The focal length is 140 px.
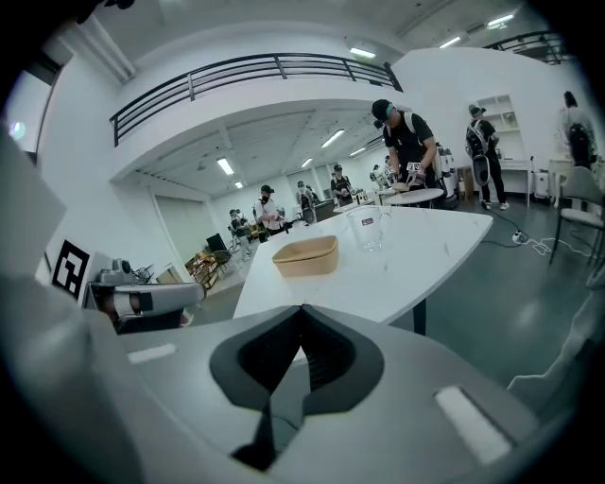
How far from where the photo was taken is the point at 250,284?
38.3 cm

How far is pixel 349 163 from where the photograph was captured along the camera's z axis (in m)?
5.078

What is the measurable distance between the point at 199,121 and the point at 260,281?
2.355 meters

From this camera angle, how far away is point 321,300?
0.791ft

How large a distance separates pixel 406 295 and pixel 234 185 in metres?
5.631

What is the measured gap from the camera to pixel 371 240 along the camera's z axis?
12.77 inches

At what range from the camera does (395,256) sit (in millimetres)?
279

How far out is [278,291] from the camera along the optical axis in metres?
0.311

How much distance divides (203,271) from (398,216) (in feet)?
14.363

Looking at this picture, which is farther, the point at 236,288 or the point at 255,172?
the point at 255,172

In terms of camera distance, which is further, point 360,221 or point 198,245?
point 198,245

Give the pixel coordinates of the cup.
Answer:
(367,228)

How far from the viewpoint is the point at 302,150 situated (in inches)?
172.10

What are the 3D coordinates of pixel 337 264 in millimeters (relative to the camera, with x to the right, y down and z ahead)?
(84, 62, 341)

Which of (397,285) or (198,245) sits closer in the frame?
(397,285)

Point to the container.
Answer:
[305,255]

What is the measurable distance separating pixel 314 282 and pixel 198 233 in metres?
5.283

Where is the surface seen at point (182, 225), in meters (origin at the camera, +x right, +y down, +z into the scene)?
(-3.551, -0.393, 3.479)

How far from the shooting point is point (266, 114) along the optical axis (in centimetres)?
213.1
